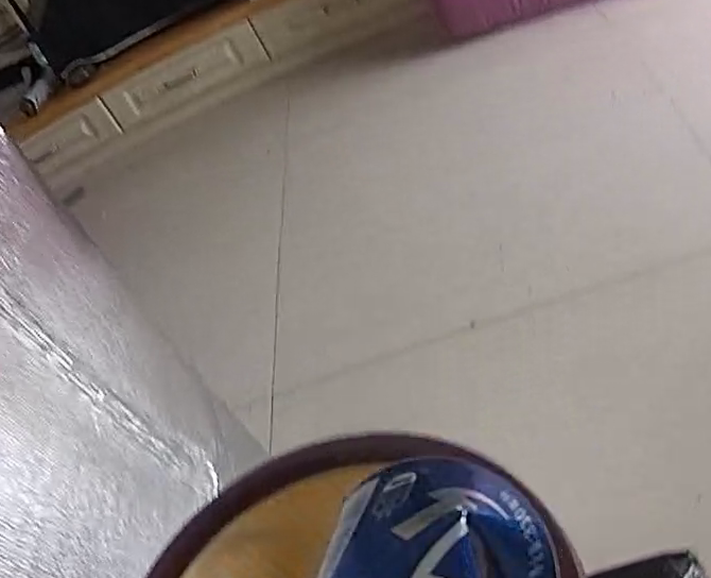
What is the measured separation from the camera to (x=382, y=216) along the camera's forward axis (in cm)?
142.4

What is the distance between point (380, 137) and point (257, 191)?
28.6cm

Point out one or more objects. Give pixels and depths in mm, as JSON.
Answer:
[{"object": "bin", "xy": [249, 540], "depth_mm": 413}]

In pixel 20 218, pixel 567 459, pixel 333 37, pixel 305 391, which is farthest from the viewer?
pixel 333 37

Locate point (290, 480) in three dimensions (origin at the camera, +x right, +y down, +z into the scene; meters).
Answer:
(-0.035, 0.099, 0.403)

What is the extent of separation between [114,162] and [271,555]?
1.951 metres

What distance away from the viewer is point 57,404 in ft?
1.648

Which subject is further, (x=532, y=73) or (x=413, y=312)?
(x=532, y=73)

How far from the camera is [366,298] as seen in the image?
4.214 ft

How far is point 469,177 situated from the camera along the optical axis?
1.401m

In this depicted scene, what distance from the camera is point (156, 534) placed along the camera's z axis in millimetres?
536

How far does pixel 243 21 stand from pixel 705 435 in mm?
1578

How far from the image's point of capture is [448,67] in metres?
1.741

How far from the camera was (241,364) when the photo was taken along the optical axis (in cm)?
130.1

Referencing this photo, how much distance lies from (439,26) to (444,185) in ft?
1.831

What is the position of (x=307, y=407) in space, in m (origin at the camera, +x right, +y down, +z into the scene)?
(-0.072, 0.174, 1.161)

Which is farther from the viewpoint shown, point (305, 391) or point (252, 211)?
point (252, 211)

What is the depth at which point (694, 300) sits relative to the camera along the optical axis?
1004 millimetres
